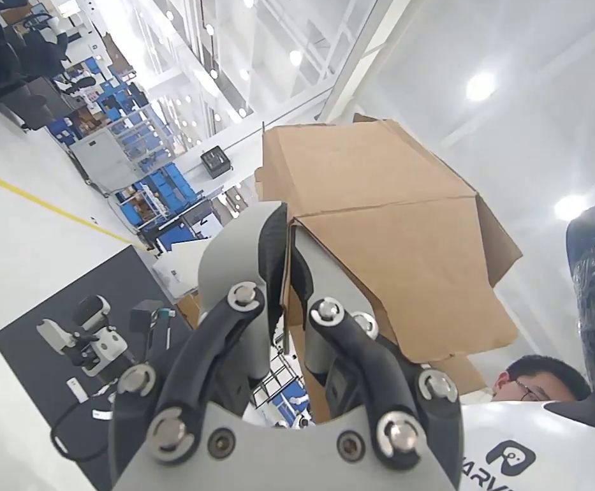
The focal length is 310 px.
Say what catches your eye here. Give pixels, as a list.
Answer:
- carton [398, 256]

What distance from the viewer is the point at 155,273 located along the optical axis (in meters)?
1.228

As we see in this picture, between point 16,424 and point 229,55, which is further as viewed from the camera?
point 229,55

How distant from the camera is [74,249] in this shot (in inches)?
115.66

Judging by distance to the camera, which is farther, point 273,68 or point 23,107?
point 273,68

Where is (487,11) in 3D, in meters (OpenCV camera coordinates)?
(2.441, -2.991, 3.651)

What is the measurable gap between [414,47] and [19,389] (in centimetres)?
587.8

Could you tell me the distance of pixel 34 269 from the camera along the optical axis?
2.096 meters

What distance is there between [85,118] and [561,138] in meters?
8.657

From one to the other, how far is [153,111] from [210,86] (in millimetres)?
1866

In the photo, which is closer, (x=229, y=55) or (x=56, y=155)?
(x=56, y=155)

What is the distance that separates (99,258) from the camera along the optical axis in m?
3.428

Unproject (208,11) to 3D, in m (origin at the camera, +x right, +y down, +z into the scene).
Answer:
(-2.101, -5.531, 6.679)

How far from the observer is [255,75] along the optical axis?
708.9cm

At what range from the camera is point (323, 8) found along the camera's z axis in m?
4.967

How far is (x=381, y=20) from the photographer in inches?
160.14

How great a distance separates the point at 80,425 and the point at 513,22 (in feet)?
17.891

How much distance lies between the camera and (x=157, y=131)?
6.110 m
